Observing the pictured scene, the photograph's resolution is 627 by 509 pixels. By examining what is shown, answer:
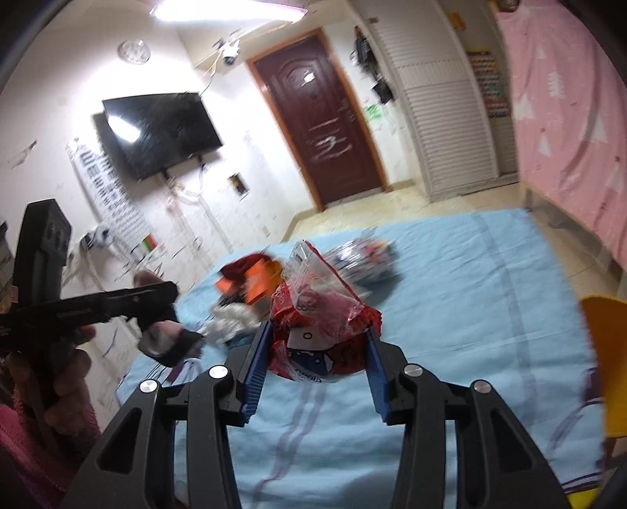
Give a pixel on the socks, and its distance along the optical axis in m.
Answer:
[236, 322], 0.221 m

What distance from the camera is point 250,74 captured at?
1.899m

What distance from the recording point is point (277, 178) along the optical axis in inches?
103.71

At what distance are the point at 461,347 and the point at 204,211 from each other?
1.560 meters

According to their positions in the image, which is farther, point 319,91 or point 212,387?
point 319,91

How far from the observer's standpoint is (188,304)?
399 millimetres

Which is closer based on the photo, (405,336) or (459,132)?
(405,336)

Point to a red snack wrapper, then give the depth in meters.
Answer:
[321,325], 0.101 meters

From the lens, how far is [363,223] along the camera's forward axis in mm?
2144

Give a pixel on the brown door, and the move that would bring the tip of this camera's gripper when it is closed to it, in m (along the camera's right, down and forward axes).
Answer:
(325, 116), offset (0.106, -1.639, 2.076)

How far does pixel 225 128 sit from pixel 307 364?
7.516 ft

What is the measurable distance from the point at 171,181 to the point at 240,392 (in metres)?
1.450

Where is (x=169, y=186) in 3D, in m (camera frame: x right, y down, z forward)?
(-0.838, -0.464, 1.139)

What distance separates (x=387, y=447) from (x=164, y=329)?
0.545 feet

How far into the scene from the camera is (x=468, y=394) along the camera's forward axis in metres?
0.061

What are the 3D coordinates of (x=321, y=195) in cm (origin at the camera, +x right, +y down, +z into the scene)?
(6.3, -83.8, 275.1)

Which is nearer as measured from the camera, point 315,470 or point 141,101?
point 315,470

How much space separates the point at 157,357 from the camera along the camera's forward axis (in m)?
0.135

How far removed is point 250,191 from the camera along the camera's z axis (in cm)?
201.9

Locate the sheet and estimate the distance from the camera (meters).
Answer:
(490,297), 0.173 meters

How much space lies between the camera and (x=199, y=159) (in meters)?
1.424
